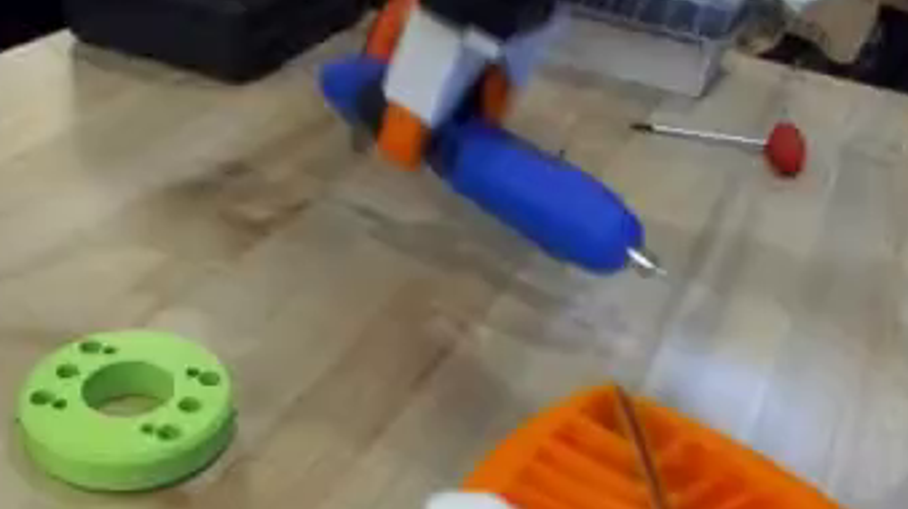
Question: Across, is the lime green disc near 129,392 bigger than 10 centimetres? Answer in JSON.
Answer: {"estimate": false}

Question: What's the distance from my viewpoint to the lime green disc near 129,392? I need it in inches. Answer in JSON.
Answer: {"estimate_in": 17.1}

